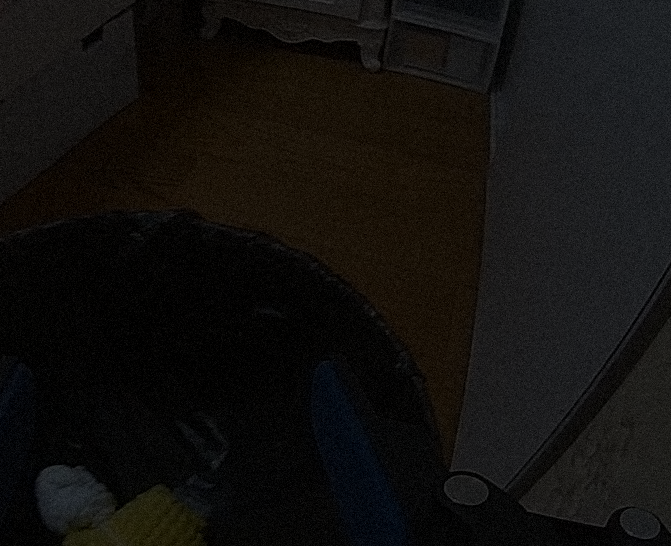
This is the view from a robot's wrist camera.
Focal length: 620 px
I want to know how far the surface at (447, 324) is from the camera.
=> approximately 42 inches
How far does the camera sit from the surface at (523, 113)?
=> approximately 43 inches
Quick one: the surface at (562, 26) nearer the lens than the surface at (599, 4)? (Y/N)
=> N
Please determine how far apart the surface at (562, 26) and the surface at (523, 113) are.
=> approximately 10 inches
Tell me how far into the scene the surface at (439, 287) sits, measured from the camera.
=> approximately 44 inches
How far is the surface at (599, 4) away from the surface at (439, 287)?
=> approximately 24 inches
